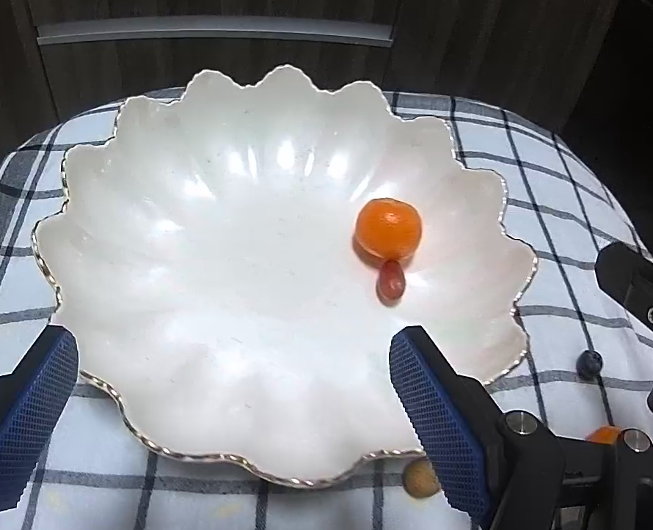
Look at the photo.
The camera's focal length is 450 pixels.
camera range to the spot at pixel (137, 409):
180 mm
camera range to the spot at pixel (576, 102):
752 mm
camera range to the spot at pixel (340, 46):
662 mm
camera range to the spot at pixel (325, 360):
262 mm
camera range to the spot at pixel (1, 279):
246 mm
camera range to the spot at pixel (393, 16):
631 mm
the spot at pixel (340, 392) observed depth:
251 mm
